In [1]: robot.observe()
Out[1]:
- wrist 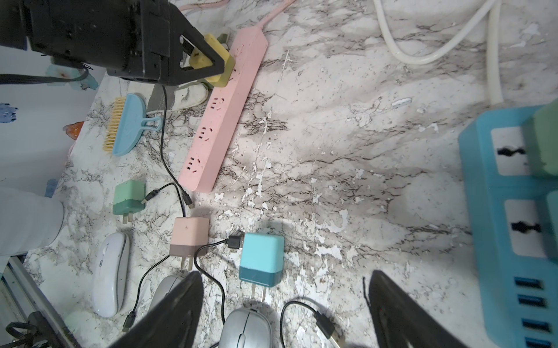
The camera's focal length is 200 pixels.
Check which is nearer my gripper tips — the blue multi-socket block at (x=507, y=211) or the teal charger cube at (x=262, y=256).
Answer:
teal charger cube
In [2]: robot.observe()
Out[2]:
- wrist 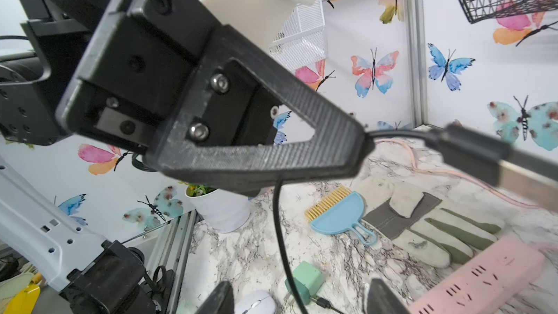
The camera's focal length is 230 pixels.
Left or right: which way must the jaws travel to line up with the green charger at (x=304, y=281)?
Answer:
right
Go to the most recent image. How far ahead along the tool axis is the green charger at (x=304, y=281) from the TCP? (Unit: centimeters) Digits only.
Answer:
17.5
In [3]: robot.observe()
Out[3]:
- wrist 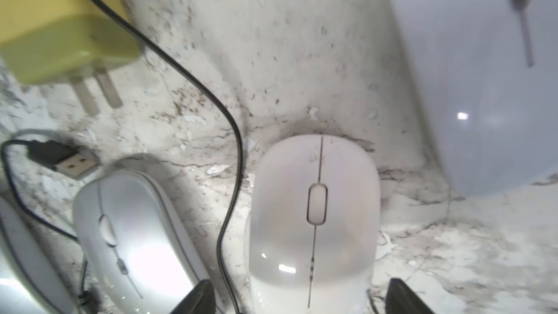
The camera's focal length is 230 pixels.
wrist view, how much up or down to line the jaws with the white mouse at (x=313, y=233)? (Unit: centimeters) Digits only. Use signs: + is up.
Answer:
1.9
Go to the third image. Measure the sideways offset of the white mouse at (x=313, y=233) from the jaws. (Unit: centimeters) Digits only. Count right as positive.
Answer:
0.8
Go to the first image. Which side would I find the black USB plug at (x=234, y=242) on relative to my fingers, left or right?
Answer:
left
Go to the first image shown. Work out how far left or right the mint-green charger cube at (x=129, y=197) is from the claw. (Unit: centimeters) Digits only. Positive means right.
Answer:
-23.6
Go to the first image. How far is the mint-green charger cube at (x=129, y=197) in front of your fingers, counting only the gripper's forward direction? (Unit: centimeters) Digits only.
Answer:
19.0
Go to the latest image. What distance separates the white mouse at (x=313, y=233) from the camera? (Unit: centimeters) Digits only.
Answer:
9.8
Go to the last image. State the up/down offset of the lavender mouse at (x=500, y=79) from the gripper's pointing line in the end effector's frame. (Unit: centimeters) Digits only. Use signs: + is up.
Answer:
7.6
